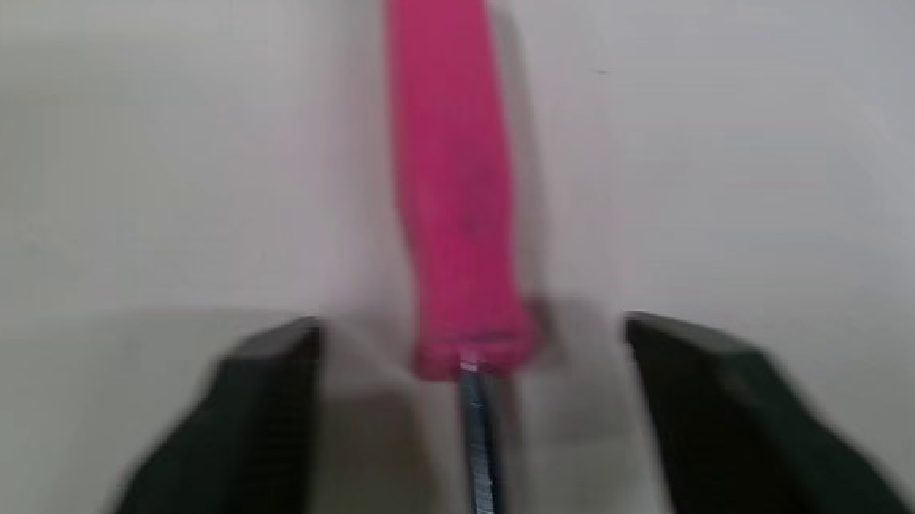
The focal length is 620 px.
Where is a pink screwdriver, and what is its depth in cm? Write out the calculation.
Position in the image: (454, 180)
Edge pixels: (417, 304), (518, 293)
Size in the image = sqrt((518 - 417)^2 + (304 - 293)^2) = 102 px
Physical size: about 1.5 cm
Depth = focal length * physical size / size in the image = 620 * 1.5 / 102 = 9.1 cm
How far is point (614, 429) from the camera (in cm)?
9.7
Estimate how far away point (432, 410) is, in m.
0.10
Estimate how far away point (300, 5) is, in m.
0.12
